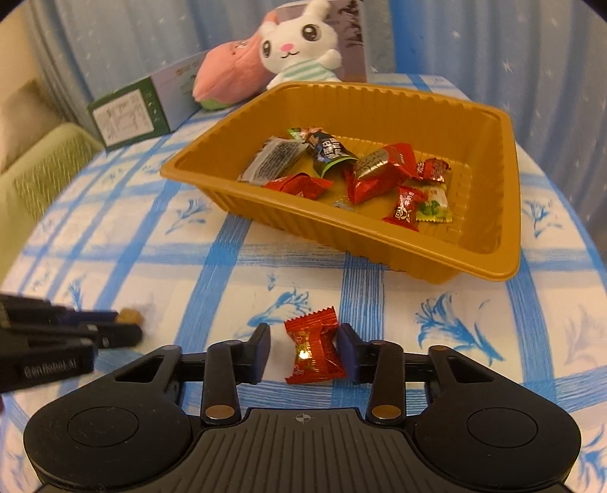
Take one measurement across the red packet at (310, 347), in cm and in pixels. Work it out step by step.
Real size: about 3.9 cm
Edges: (306, 315), (316, 382)
Size in the image = sqrt((316 - 306)^2 + (382 - 315)^2) = 68 px
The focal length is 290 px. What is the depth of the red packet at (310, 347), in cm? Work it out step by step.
Distance from the camera = focal length * real size / size in the image = 290 * 3.9 / 68 = 16.6 cm
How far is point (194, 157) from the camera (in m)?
0.24
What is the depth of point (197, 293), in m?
0.21
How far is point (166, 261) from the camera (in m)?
0.24
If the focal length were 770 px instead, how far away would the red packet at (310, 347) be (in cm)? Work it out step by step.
Distance from the camera = focal length * real size / size in the image = 770 * 3.9 / 68 = 44.2 cm
